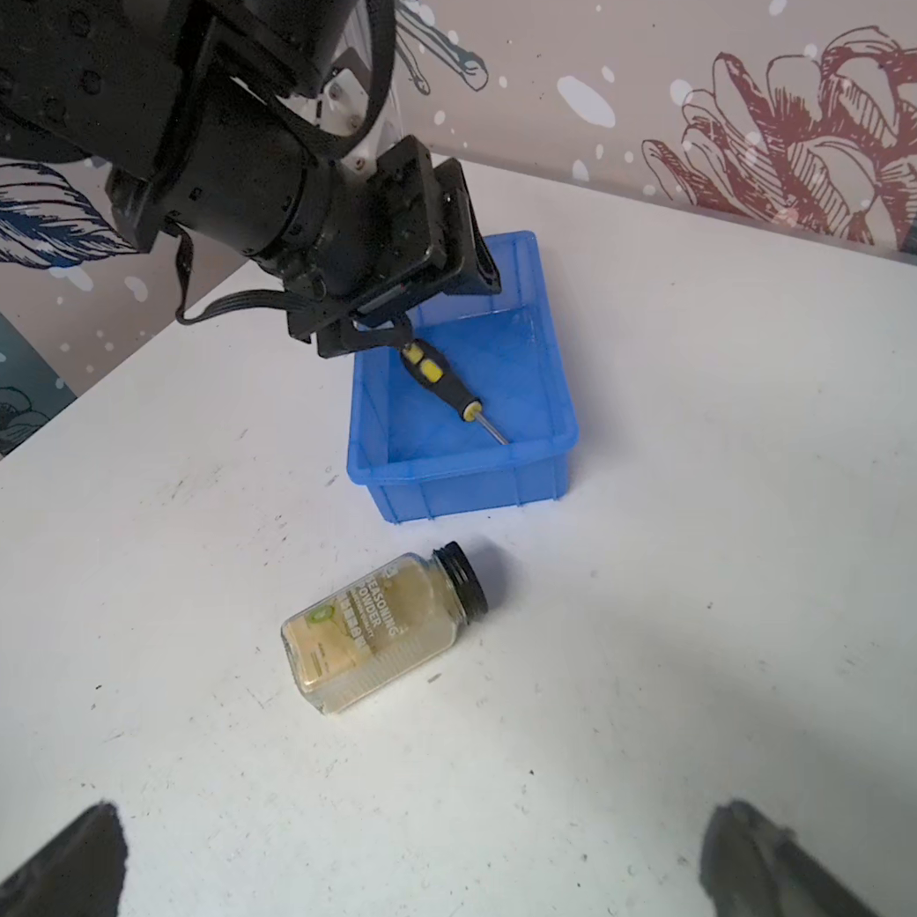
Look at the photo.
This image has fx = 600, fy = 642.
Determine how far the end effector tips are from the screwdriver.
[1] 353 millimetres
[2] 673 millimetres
1
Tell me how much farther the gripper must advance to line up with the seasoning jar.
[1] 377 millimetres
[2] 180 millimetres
2
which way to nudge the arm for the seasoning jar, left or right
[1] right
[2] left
2
